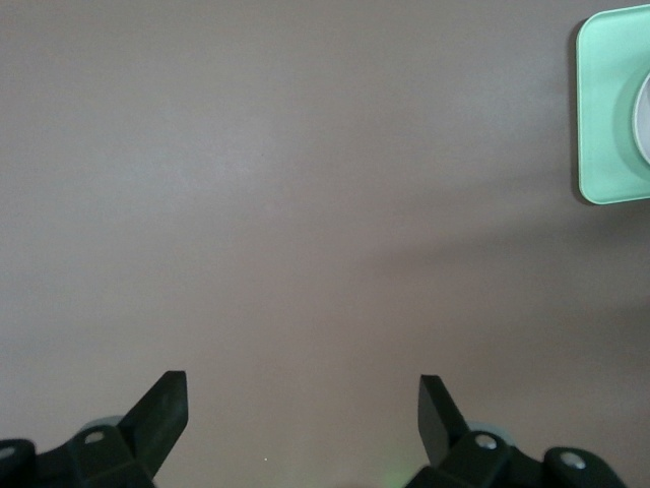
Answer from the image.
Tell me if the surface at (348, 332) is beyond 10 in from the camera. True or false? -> true
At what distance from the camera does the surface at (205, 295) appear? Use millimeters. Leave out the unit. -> 624
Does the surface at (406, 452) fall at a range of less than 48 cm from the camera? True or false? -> false
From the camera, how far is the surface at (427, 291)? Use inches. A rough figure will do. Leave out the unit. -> 24
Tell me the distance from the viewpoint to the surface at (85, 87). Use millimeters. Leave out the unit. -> 567
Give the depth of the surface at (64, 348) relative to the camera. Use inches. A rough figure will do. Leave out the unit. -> 25
